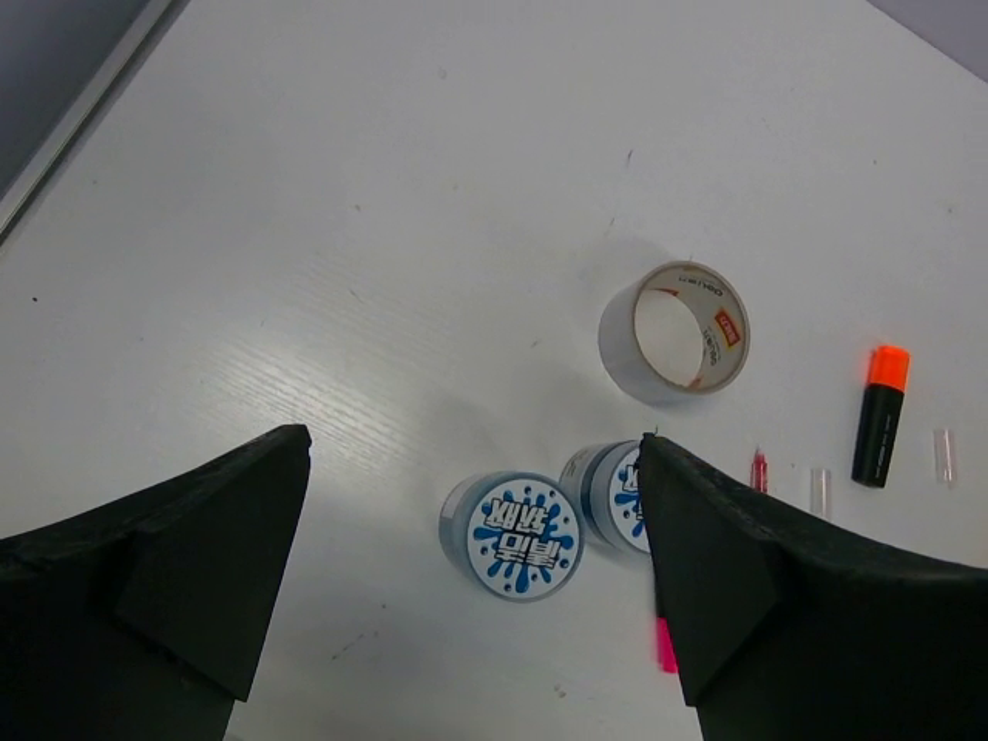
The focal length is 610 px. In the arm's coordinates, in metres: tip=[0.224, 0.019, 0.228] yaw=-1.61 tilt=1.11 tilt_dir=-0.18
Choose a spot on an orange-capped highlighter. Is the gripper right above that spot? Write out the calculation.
Orange-capped highlighter: at (889, 362)
Going straight down, the gripper lands at: (383, 479)
Error right in the picture ≈ 0.364 m
Error up in the picture ≈ 0.089 m
Picture right, in the arm's axes = (cos(yaw), sin(yaw)) = (cos(-1.61), sin(-1.61)) = (-0.039, -0.999)
Picture up, in the arm's axes = (-sin(yaw), cos(yaw)) = (0.999, -0.039)
Move = error right * picture right + error up * picture up = 0.364 * (-0.039, -0.999) + 0.089 * (0.999, -0.039) = (0.075, -0.367) m
Goal = tip + move = (0.224, 0.019) + (0.075, -0.367) = (0.299, -0.348) m
Distance to move = sqrt(0.075^2 + (-0.367)^2) = 0.375 m
Lined up (within 0.02 m)? 0.375 >= 0.02, so no
